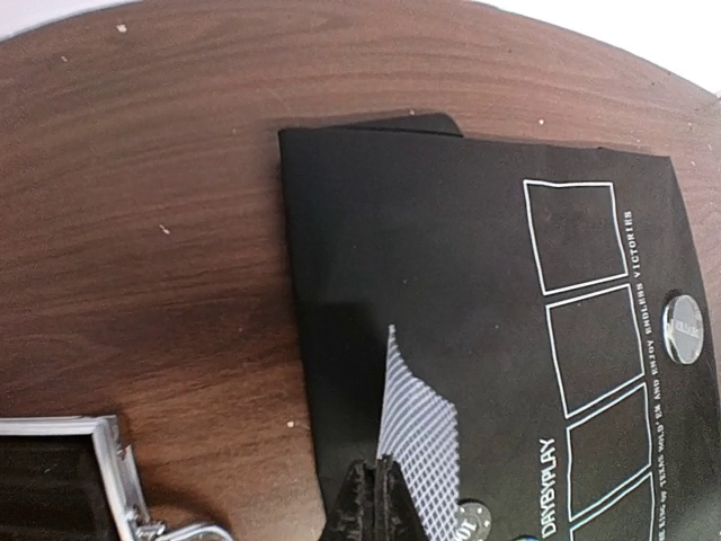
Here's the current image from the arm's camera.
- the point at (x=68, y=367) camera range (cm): 14
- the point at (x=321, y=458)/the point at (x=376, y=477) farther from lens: point at (x=321, y=458)
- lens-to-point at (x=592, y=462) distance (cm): 20
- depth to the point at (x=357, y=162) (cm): 18
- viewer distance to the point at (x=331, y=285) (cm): 17
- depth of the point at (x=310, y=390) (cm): 16
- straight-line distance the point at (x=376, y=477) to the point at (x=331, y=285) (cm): 10
